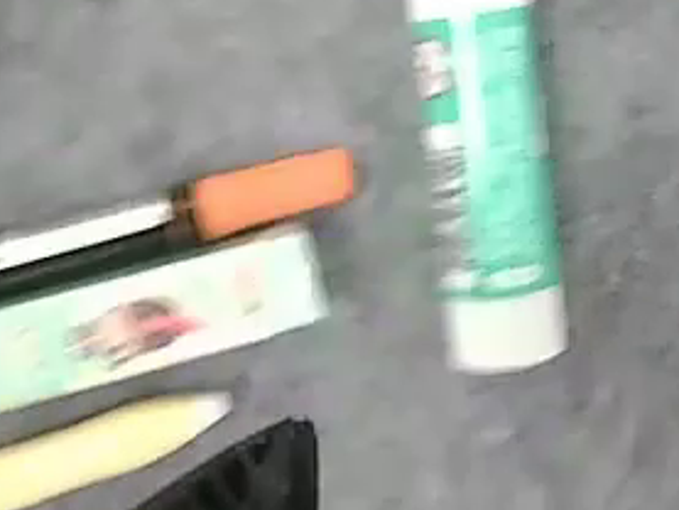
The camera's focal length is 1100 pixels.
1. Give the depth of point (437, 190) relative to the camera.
Point (437, 190) sits about 20.1 cm away.
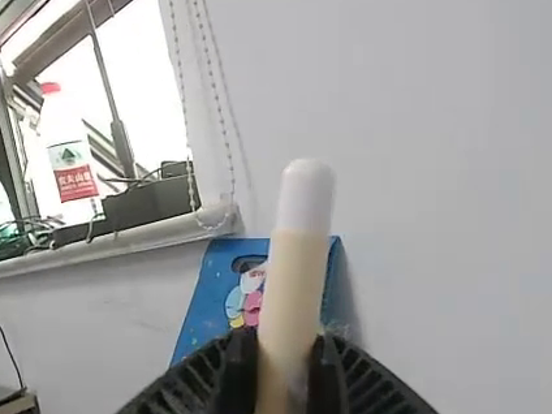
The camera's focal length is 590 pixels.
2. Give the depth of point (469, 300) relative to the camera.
Point (469, 300) sits about 45.7 cm away.
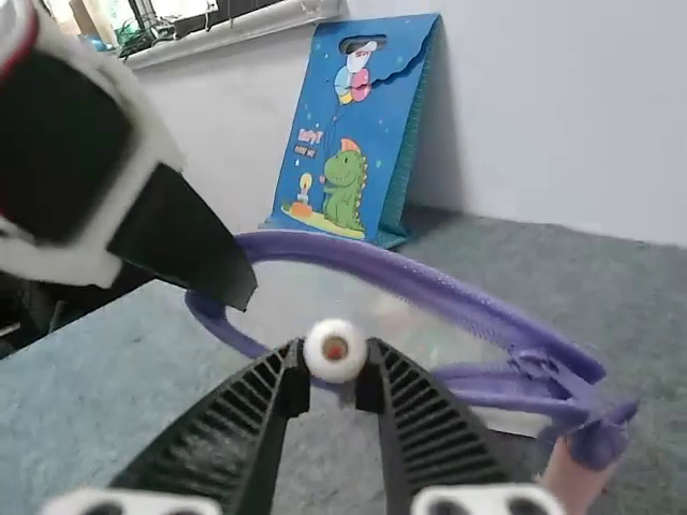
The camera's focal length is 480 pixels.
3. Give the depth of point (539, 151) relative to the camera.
Point (539, 151) sits about 47.5 cm away.
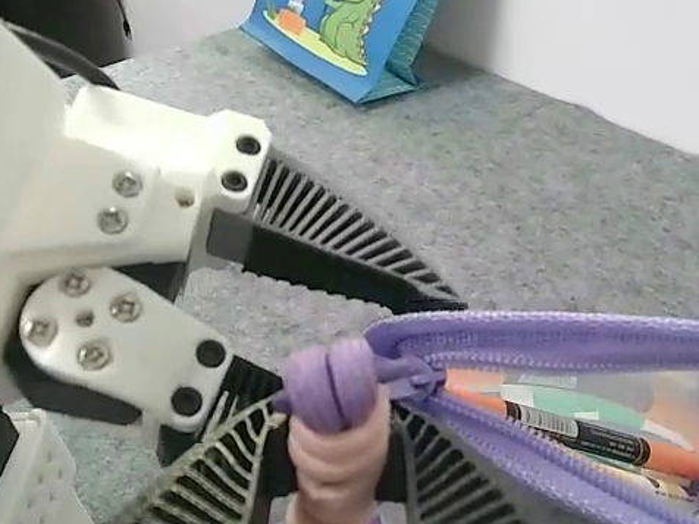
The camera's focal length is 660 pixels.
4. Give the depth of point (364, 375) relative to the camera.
Point (364, 375) sits about 11.3 cm away.
